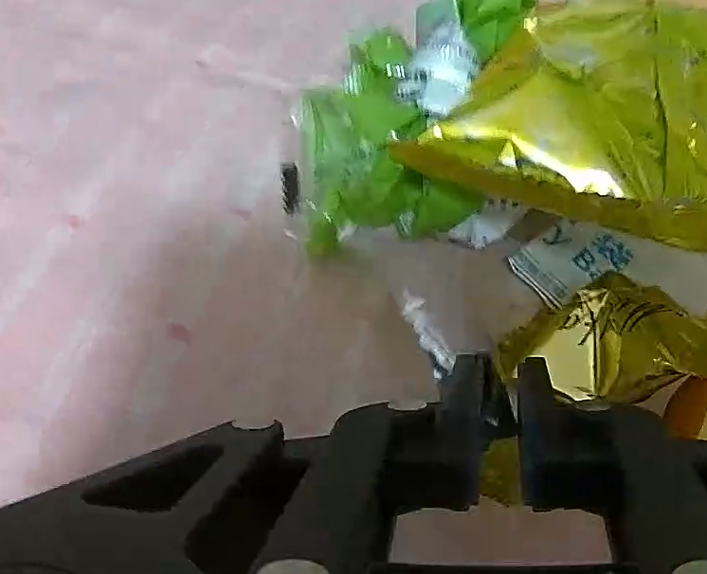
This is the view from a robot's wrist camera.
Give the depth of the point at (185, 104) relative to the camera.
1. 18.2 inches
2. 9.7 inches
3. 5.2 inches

2. 9.7 inches

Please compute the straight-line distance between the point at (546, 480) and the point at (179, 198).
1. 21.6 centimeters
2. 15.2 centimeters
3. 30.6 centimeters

2. 15.2 centimeters

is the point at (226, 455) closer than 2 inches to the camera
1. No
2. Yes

1. No

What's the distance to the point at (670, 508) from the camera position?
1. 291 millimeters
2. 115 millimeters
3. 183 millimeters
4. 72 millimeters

4. 72 millimeters

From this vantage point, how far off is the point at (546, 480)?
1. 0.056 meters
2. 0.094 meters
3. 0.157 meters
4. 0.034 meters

2. 0.094 meters

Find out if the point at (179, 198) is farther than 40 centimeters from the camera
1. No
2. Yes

1. No

